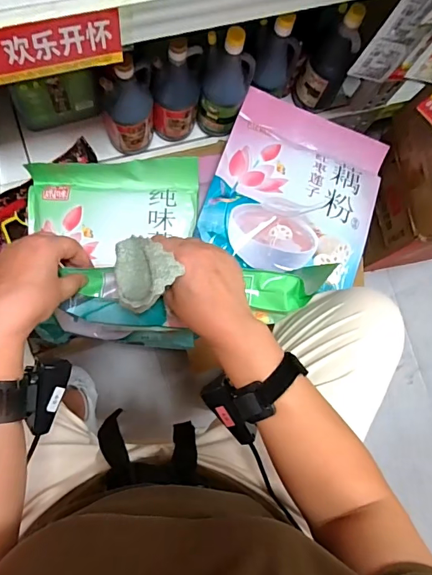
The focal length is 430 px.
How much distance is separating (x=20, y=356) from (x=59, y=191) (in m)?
0.44

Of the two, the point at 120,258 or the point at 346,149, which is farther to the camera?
the point at 346,149

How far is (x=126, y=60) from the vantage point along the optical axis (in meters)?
0.67

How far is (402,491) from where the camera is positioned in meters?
0.99

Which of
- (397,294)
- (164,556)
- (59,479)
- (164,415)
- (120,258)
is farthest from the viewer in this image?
(397,294)

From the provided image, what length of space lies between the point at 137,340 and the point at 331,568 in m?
0.50

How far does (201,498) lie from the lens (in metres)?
0.36

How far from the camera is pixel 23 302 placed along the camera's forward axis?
14.37 inches

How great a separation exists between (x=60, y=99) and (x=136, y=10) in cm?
30.6

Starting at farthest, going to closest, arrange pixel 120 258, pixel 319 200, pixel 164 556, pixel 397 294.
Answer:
pixel 397 294
pixel 319 200
pixel 120 258
pixel 164 556

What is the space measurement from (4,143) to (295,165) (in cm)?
54.7

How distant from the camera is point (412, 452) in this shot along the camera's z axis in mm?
1010

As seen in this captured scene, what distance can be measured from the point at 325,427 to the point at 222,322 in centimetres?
13.5

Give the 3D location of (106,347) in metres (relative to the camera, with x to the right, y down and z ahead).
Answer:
(-0.240, 0.133, 0.931)

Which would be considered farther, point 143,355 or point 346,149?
point 143,355

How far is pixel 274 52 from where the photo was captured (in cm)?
74.8

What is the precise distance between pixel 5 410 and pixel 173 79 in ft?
1.96

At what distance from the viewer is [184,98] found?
78.0cm

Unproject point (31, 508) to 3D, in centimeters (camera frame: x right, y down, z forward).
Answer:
(-19.6, 23.5, 43.3)

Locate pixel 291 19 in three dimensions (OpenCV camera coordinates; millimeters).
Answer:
(110, -393, 691)

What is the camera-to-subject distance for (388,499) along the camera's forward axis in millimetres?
355

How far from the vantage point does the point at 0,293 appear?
0.36m
